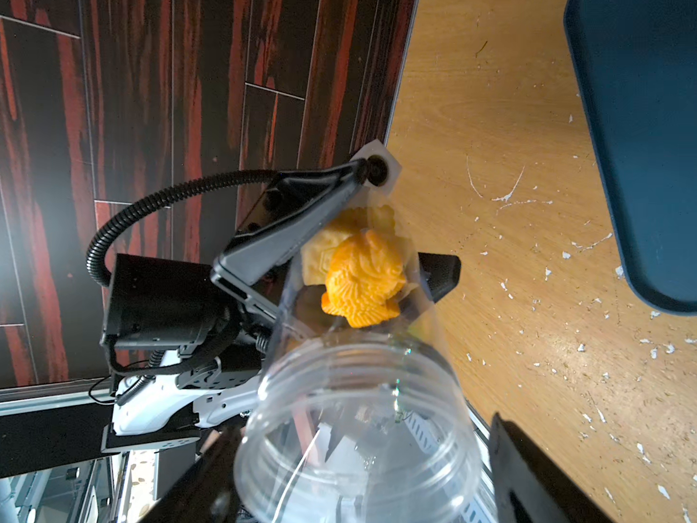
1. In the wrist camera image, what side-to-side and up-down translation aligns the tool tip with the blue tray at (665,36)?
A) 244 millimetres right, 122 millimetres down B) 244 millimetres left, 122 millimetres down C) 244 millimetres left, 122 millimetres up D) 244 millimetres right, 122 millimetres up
D) 244 millimetres right, 122 millimetres up
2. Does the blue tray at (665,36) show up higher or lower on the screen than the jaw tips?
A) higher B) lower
A) higher
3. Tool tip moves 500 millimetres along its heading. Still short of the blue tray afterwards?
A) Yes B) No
B) No
